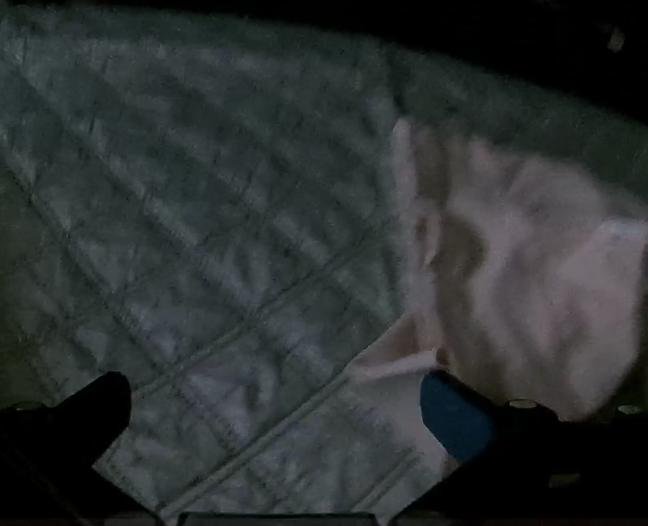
closer to camera: pixel (66,205) or pixel (469,124)?
pixel (66,205)
How far away from the viewer does pixel (198,214) sit? Report lengths in centimetres.
28.3cm
Do you think pixel (35,307) or pixel (320,102) is closer to the camera?
pixel (35,307)
Between pixel (35,307) and pixel (469,124), how far is it? Report lengths in centimetres.
36.7cm
I'd like to know which is nearer the camera: pixel (164,245) or pixel (184,431).
pixel (184,431)
